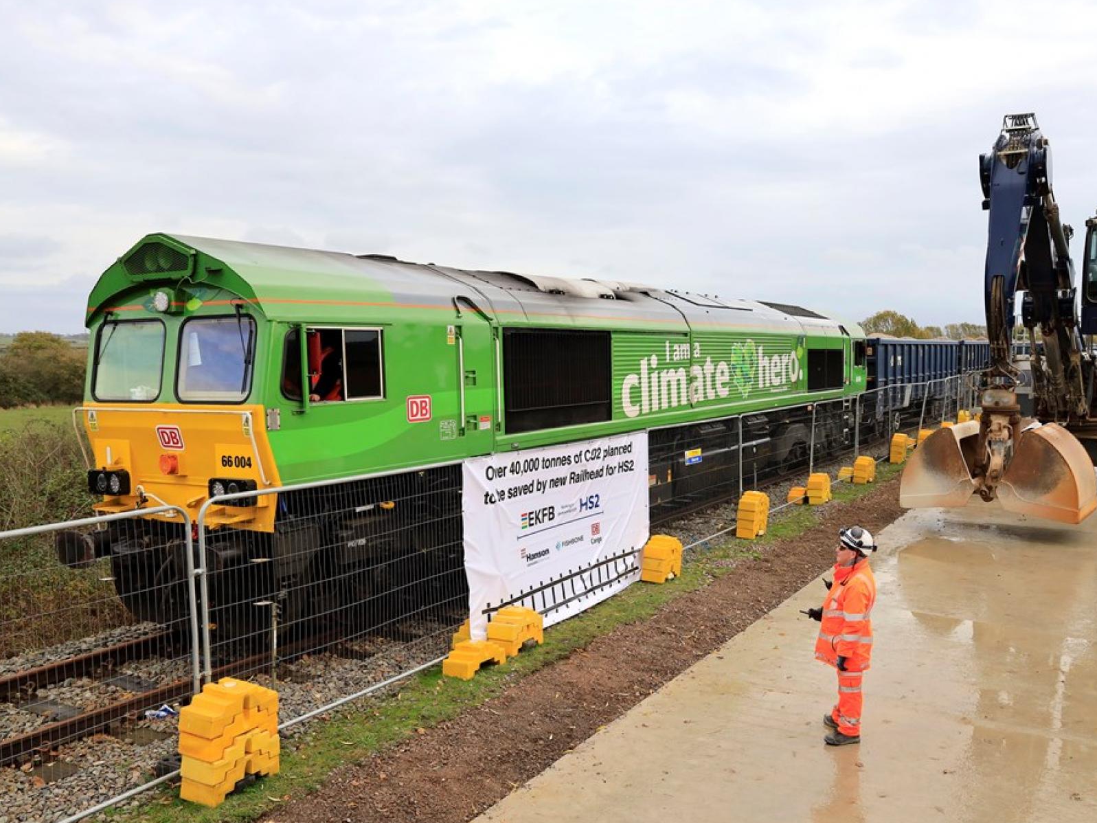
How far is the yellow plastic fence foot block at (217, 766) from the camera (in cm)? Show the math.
Endpoints: (180, 775), (245, 755)
Actual size ~ 36.2 cm
Size in pixels = sqrt((245 - 180)**2 + (775 - 755)**2) = 68 px
Focal length ~ 860 px
Depth = focal length * actual size / size in pixels = 860 * 36.2 / 68 = 457.8 cm
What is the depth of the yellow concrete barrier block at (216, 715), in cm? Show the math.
Endpoints: (179, 715), (244, 715)
Actual size ~ 34.6 cm
Size in pixels = 244 - 179 = 65 px
Depth = focal length * actual size / size in pixels = 860 * 34.6 / 65 = 457.8 cm
